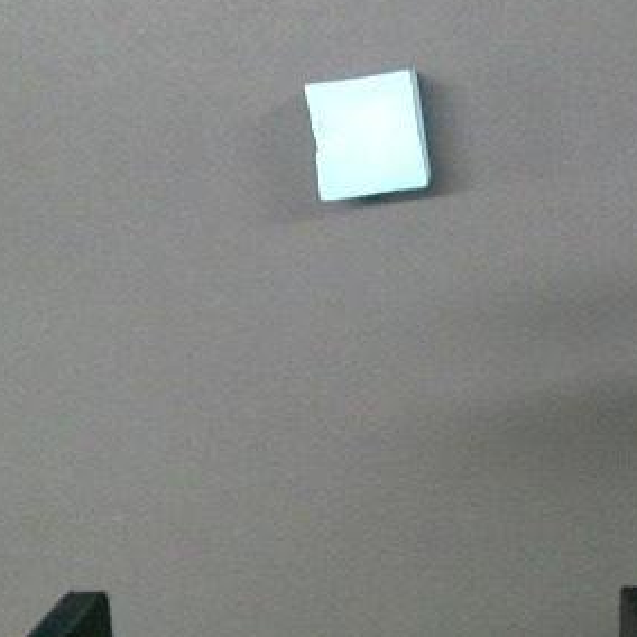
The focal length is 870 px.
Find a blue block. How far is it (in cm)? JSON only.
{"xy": [368, 133], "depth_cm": 45.9}
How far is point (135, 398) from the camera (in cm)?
56.3
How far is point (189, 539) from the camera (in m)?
0.587
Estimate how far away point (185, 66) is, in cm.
50.9
